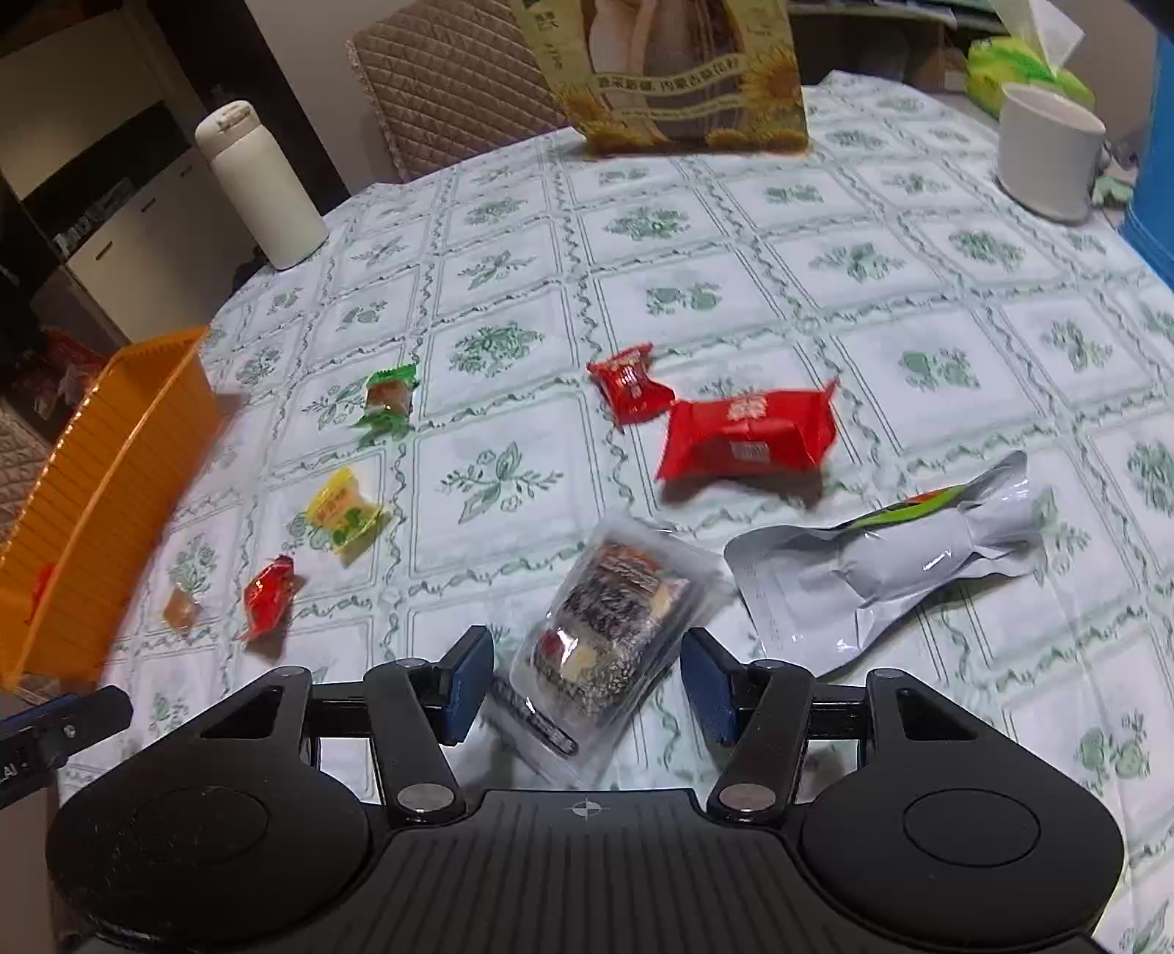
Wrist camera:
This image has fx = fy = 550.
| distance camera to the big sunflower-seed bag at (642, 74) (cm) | 30.3 |
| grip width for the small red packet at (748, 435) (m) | 0.028 |
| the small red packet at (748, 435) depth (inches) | 7.0 |
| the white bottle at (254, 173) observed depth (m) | 0.361 |
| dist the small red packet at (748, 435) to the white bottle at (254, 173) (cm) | 48.6 |
